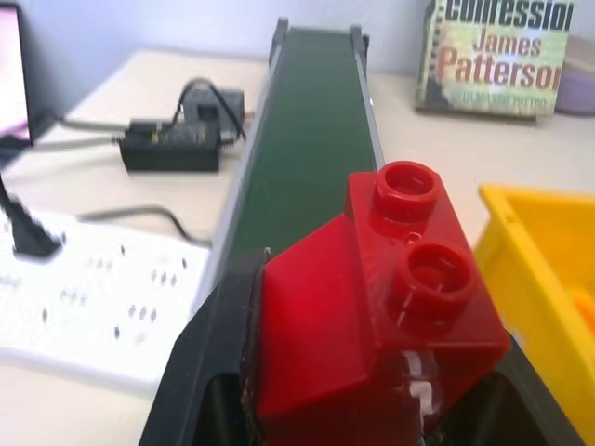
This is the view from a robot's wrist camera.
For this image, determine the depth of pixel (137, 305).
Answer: 19.8 centimeters
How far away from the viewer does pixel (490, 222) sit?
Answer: 21.0 centimeters
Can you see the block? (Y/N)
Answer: Y
